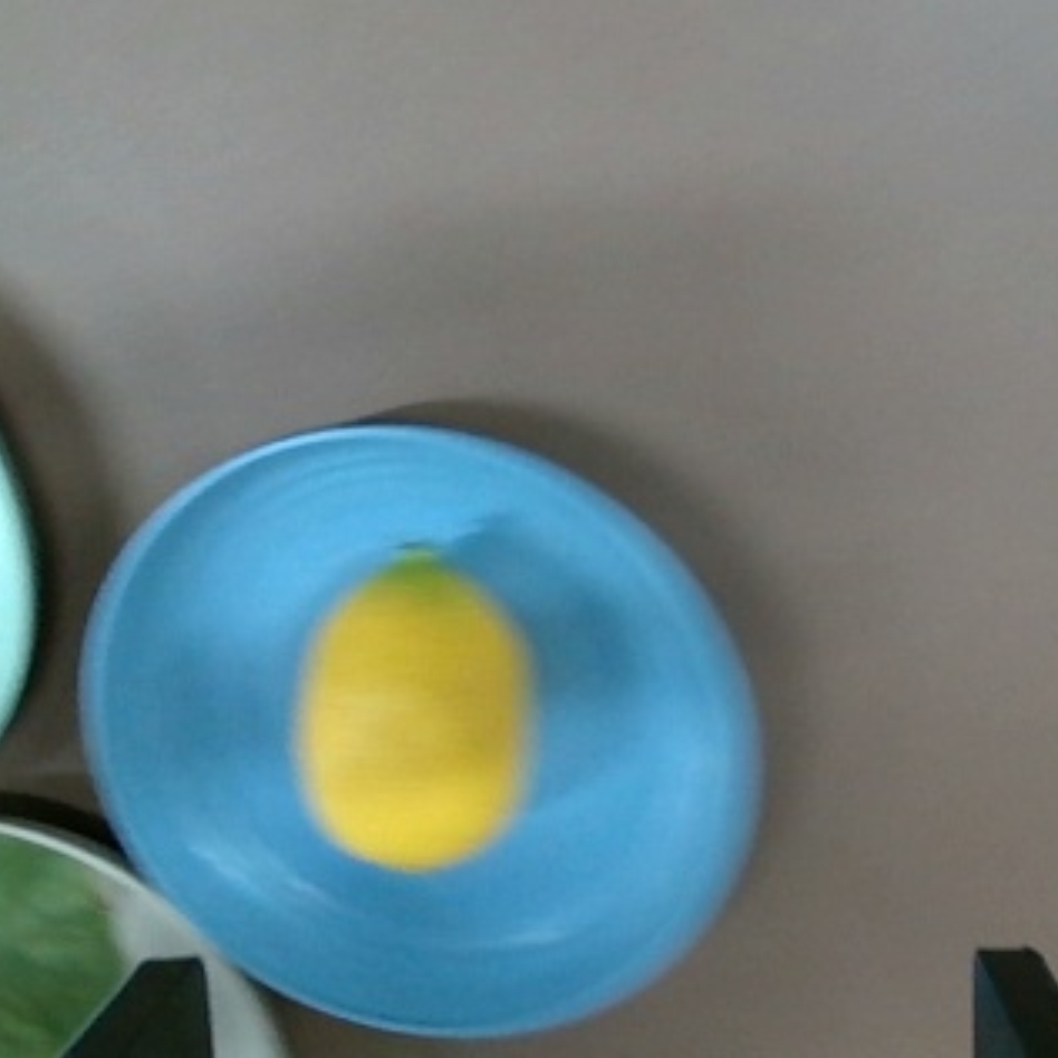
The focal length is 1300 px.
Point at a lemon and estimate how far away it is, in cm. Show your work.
Location: (416, 681)
Edges: (403, 869), (423, 551)
Apparent size = √((423 - 403)² + (869 - 551)²) = 319 px
Actual size ≈ 9.0 cm
Distance = focal length × actual size / apparent size = 1300 × 9.0 / 319 = 36.7 cm
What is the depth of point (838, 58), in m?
0.334
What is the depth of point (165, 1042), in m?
0.136
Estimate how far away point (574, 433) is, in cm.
37.4
